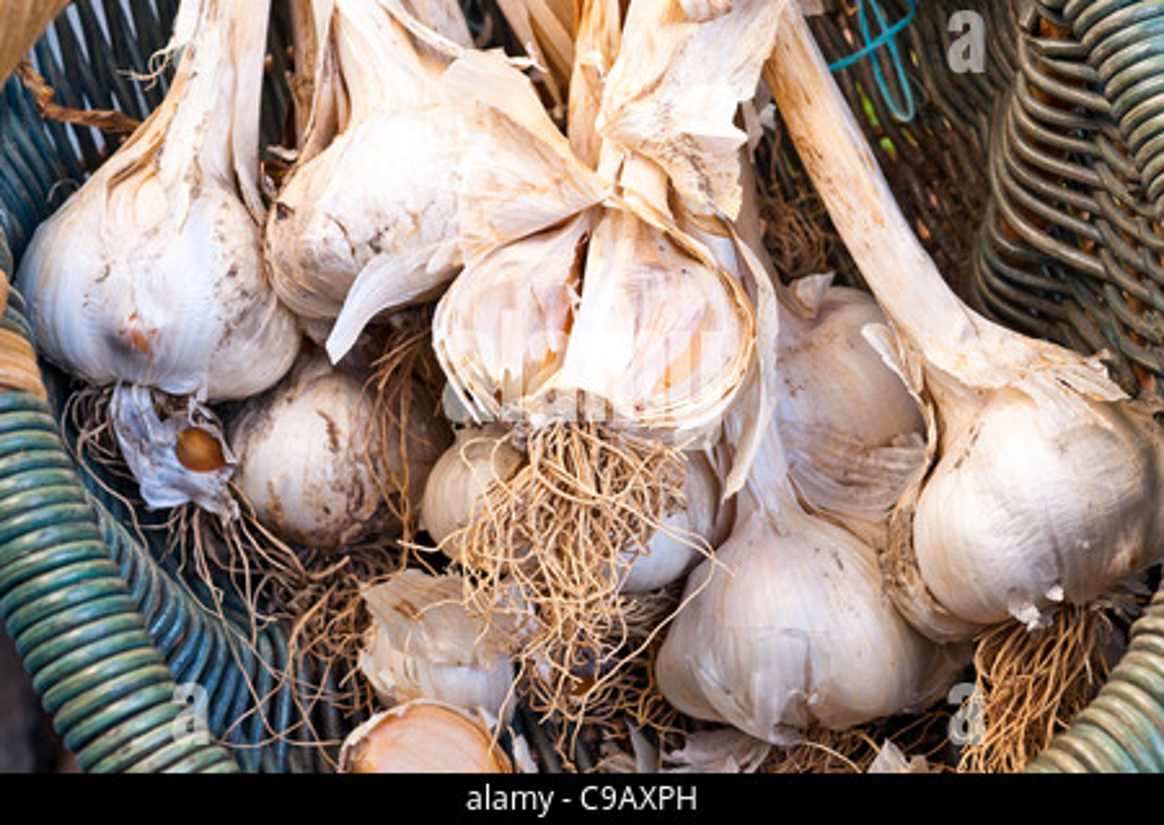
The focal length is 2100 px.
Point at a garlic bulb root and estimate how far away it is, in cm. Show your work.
Position in the image: (570, 552)
Endpoints: (531, 704), (598, 425)
Size in pixels = √((598 - 531)² + (704 - 425)²) = 287 px
Physical size ≈ 5.2 cm
Distance from the camera = focal length × physical size / size in pixels = 2100 × 5.2 / 287 = 38.0 cm
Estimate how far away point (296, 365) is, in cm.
42.7
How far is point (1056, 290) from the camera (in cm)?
41.8
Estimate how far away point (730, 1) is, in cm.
38.8
